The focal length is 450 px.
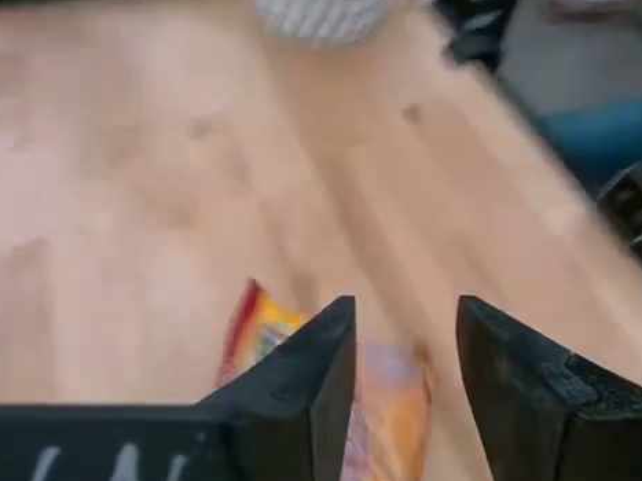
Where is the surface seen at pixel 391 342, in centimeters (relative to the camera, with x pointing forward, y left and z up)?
(26.4, -4.2, -6.2)

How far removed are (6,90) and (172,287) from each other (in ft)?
0.790

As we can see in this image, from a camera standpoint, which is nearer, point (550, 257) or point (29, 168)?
point (550, 257)

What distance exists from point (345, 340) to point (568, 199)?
0.306m

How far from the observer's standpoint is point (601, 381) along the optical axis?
60 mm

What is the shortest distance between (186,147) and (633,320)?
0.340 meters

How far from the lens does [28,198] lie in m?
0.326

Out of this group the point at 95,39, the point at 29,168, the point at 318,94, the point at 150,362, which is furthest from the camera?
the point at 95,39

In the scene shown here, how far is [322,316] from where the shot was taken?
0.307ft

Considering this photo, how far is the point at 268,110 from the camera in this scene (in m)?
0.375

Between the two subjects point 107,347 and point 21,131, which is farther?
point 21,131

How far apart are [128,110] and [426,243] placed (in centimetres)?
26.0

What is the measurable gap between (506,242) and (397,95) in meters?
0.166

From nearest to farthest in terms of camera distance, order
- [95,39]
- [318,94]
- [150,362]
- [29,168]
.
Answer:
[150,362] < [29,168] < [318,94] < [95,39]

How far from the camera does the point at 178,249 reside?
303 millimetres

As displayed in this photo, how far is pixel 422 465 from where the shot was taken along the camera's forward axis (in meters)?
0.217

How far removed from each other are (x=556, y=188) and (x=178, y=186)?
284 millimetres

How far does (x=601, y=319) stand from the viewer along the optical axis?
27.0cm

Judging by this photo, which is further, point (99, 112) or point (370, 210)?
point (99, 112)

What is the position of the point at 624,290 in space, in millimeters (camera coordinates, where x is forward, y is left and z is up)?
(280, -206, -34)

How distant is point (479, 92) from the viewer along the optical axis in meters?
0.390

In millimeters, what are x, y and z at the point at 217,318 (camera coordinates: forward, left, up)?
(277, 61, -47)

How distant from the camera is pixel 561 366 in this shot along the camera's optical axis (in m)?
0.065
